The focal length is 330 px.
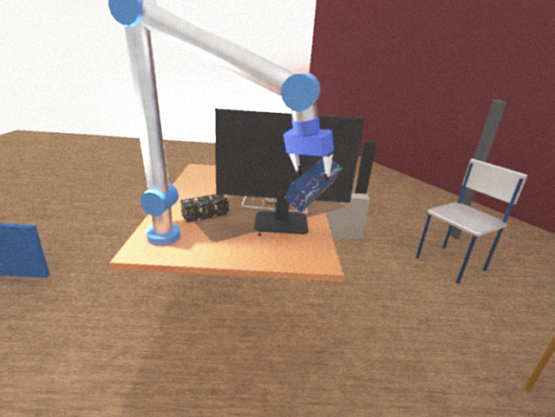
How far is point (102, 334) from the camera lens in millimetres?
1899

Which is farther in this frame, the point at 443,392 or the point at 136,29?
the point at 443,392

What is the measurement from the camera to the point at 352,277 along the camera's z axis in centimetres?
254.7

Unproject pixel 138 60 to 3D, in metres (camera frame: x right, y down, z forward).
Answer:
(-0.394, -0.419, 0.928)

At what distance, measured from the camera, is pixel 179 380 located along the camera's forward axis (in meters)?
1.67

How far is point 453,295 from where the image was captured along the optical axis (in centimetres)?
242.5

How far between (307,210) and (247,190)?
30.9cm

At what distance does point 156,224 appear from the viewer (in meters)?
1.15

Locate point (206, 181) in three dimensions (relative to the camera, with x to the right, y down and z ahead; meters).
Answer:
(-0.378, -0.146, 1.756)

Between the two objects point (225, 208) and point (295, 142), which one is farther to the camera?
point (225, 208)

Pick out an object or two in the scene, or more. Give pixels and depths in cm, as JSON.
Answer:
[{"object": "monitor", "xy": [270, 166], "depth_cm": 126.5}, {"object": "box", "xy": [310, 185], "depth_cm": 94.0}]

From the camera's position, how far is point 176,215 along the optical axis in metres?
1.38

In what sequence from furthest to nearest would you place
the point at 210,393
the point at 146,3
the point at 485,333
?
the point at 485,333 → the point at 210,393 → the point at 146,3

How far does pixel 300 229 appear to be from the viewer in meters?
1.31

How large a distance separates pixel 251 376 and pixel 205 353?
0.30 m

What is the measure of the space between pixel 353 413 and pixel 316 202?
1.03 meters

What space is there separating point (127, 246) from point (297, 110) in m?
0.76

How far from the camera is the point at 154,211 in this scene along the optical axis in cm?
111.2
